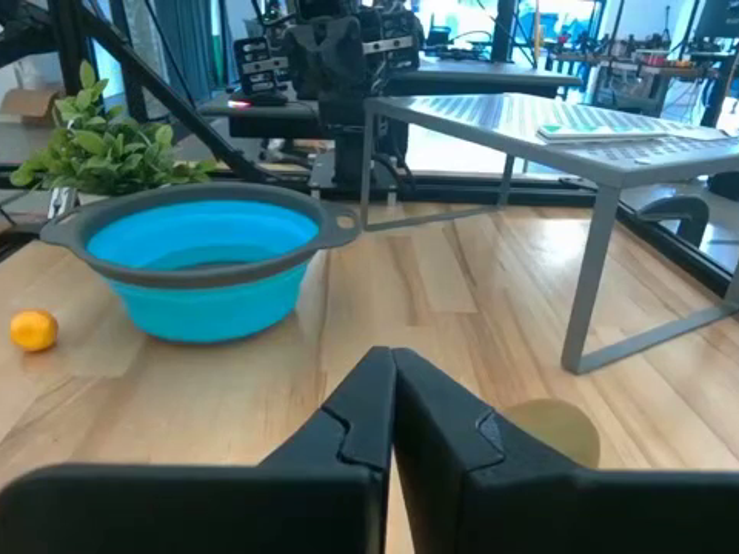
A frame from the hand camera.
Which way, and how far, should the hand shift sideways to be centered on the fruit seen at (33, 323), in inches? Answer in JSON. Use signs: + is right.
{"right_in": -9.6}
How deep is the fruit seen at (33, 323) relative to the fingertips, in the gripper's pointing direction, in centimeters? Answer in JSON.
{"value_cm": 23.2}
